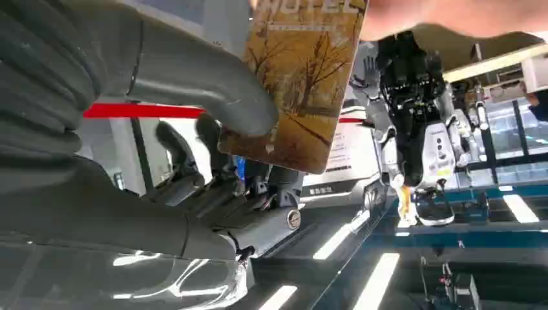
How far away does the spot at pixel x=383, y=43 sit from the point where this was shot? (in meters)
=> 1.794 meters or so.
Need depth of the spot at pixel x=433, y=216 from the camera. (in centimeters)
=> 178.3 centimeters, roughly.
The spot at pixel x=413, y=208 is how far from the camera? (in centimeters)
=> Its depth is about 184.3 centimeters.
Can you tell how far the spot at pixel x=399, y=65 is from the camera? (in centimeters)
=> It's about 176.9 centimeters away.
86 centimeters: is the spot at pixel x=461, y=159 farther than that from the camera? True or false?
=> True.
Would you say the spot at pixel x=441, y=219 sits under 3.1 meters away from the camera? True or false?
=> True.
